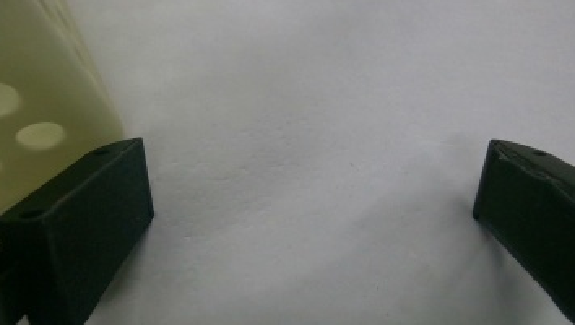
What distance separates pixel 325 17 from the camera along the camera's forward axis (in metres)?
0.129

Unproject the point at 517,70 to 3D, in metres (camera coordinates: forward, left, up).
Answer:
(0.120, -0.079, 0.032)

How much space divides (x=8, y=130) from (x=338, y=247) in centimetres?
8.3

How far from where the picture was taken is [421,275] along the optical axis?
92 millimetres

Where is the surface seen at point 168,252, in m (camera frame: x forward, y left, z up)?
(0.094, 0.032, -0.024)

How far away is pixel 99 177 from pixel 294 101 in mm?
63

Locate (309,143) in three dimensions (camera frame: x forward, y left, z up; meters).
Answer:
(0.107, -0.007, 0.006)

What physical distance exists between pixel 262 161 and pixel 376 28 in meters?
0.066

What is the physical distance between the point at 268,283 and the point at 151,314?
0.030m

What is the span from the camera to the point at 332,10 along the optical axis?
130 millimetres

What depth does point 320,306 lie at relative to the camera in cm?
8.8

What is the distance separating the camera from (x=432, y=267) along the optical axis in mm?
92

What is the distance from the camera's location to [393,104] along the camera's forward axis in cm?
11.3

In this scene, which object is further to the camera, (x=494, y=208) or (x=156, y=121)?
(x=156, y=121)

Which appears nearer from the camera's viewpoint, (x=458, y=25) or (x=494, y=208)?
(x=494, y=208)

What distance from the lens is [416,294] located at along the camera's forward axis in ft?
0.294

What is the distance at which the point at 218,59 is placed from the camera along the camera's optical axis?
120 mm

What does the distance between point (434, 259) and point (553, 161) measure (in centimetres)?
3.7

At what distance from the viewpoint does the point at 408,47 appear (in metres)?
0.123

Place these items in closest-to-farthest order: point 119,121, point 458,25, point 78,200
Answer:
point 78,200, point 119,121, point 458,25

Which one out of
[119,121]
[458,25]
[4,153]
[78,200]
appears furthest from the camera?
[458,25]

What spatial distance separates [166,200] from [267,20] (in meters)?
0.073

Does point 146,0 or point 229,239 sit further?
point 146,0
